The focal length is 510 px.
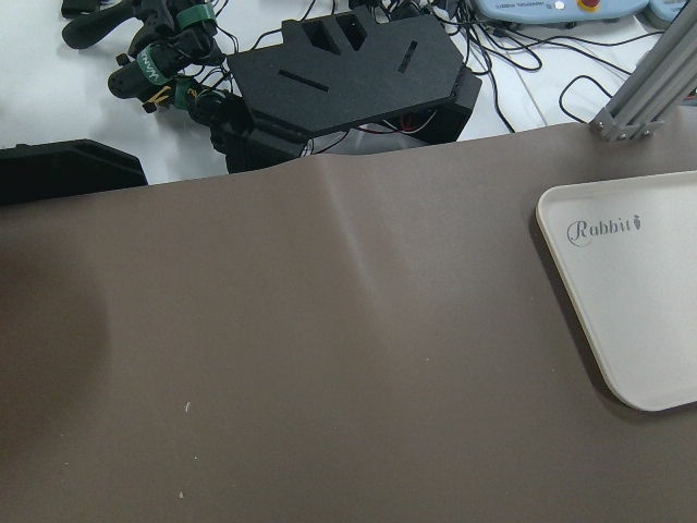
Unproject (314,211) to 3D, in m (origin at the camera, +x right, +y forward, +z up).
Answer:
(-0.032, 0.465, 0.048)

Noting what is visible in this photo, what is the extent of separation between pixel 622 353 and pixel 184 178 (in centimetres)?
48.6

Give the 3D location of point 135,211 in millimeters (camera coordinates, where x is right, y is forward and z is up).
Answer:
(-186, 441, 46)

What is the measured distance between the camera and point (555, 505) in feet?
1.248

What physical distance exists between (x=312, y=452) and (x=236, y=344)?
3.98 inches

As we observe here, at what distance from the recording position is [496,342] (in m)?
0.433

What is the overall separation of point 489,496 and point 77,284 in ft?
1.178

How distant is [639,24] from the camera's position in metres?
0.829

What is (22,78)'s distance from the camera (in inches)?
24.22

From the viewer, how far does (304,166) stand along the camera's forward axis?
1.584ft

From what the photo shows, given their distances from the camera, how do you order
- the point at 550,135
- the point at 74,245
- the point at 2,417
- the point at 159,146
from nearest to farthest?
the point at 2,417, the point at 74,245, the point at 550,135, the point at 159,146

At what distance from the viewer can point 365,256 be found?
1.483ft

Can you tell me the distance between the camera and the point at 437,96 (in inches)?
20.57

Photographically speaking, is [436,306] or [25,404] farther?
[436,306]

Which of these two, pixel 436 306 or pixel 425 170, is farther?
pixel 425 170

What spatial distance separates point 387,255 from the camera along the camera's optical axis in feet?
1.495

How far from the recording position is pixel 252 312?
41.5 cm

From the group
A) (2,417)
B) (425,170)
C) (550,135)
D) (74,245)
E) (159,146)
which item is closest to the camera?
(2,417)

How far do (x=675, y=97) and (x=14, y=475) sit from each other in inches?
26.03

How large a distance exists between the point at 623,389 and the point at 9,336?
19.38 inches

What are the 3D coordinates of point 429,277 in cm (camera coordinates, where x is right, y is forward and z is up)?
(7.2, 45.2, -1.1)

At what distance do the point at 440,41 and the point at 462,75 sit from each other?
0.154ft

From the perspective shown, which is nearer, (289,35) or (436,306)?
(436,306)
